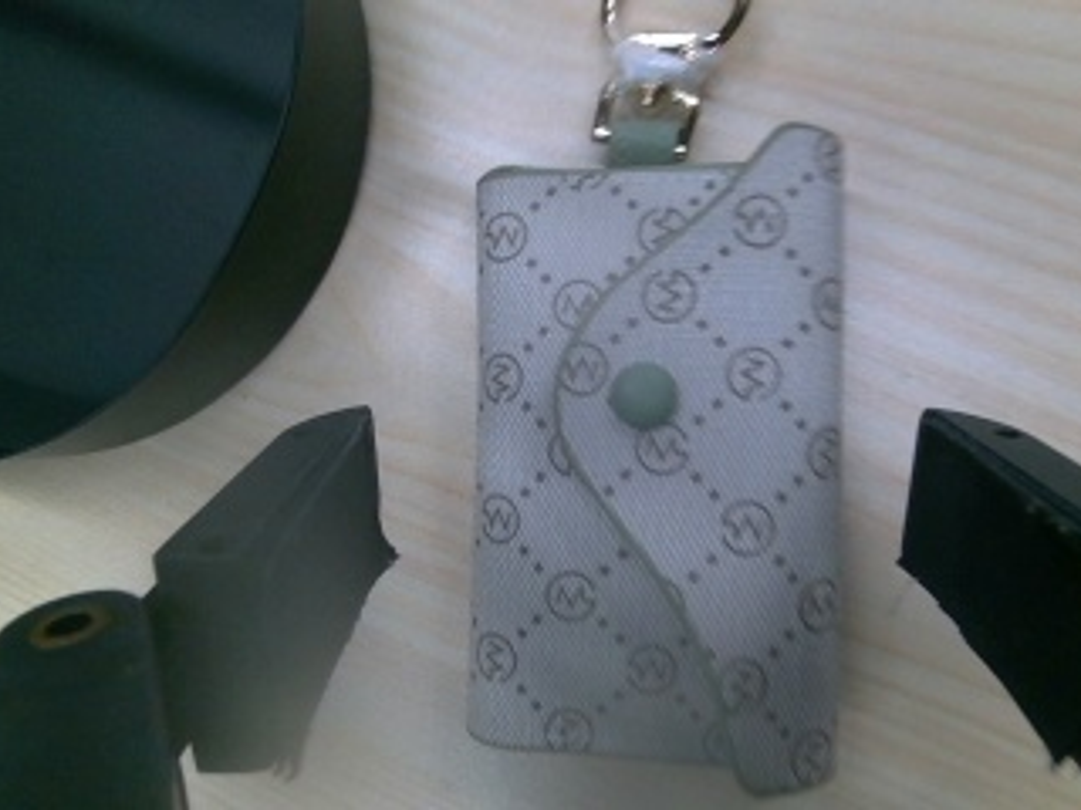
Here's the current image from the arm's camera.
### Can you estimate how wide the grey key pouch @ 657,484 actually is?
2.4 inches

